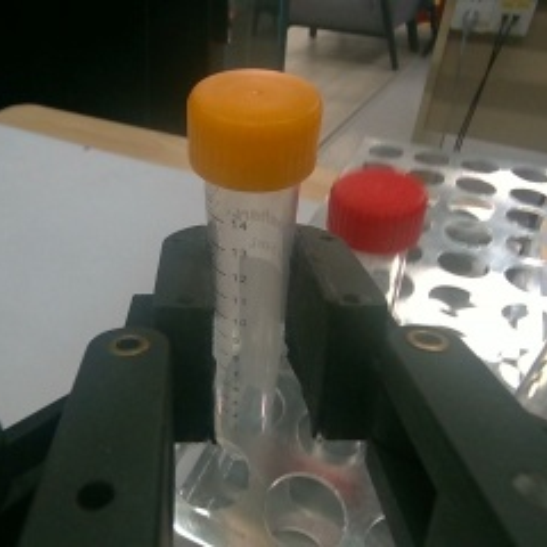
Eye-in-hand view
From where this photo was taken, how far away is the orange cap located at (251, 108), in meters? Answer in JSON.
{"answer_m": 0.064}
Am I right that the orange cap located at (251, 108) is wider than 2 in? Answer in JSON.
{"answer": false}
